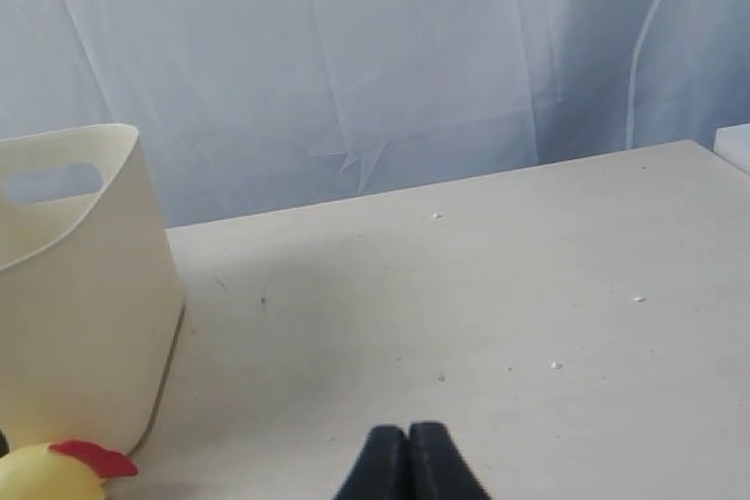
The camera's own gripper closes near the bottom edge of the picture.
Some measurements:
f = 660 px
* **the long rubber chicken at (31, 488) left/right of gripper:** Left
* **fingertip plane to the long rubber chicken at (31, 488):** 18 centimeters
